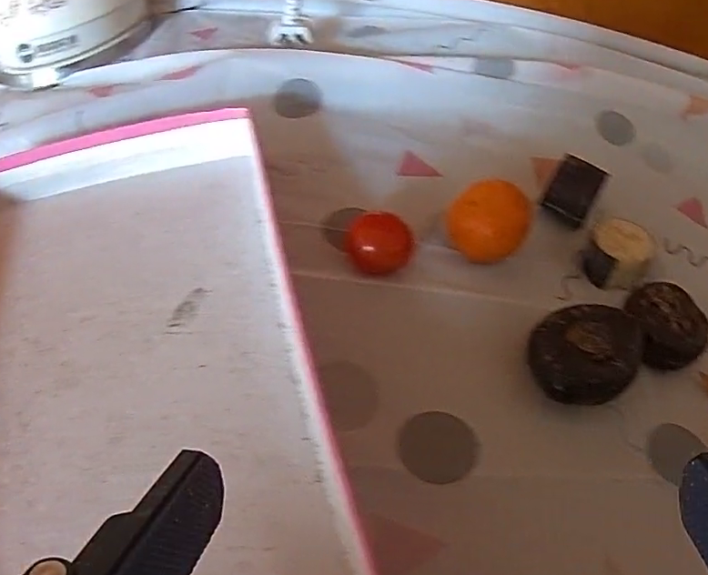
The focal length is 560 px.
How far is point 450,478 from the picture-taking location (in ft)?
0.617

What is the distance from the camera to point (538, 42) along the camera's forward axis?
407 mm

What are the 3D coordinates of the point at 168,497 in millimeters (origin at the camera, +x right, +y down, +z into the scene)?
(-34, 37, 91)

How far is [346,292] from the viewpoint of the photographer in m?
0.243

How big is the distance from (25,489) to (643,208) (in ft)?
1.137

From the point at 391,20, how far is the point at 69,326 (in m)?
0.349

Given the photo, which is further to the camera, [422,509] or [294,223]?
[294,223]

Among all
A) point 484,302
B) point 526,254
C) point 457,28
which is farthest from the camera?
point 457,28

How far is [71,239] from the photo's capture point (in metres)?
0.258

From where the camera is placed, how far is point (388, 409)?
0.206 meters

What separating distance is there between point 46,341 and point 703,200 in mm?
384

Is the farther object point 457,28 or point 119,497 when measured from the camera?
point 457,28

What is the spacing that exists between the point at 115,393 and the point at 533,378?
168 mm

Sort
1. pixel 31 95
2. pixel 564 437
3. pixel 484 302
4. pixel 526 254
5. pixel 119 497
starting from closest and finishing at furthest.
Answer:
pixel 119 497
pixel 564 437
pixel 484 302
pixel 526 254
pixel 31 95

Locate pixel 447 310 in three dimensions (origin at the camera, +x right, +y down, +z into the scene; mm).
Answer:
(40, 10, 240)

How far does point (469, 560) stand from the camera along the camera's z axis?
16.7 centimetres

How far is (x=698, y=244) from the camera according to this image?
0.933 ft

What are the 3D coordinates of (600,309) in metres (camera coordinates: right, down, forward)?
(0.100, 0.009, 0.212)

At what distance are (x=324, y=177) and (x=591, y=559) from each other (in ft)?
0.728

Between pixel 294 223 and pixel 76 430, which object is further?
pixel 294 223

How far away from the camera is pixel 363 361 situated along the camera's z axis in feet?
0.721

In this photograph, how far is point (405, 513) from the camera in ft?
0.586

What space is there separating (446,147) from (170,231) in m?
0.165
